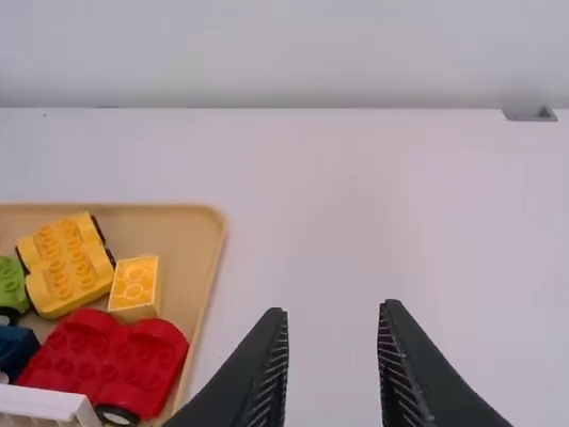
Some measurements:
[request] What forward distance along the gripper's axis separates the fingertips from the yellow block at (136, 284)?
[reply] approximately 17.5 centimetres
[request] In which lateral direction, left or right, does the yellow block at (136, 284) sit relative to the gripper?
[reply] left
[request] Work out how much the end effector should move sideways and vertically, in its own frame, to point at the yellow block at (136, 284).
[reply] left: 14.9 centimetres, then down: 14.0 centimetres
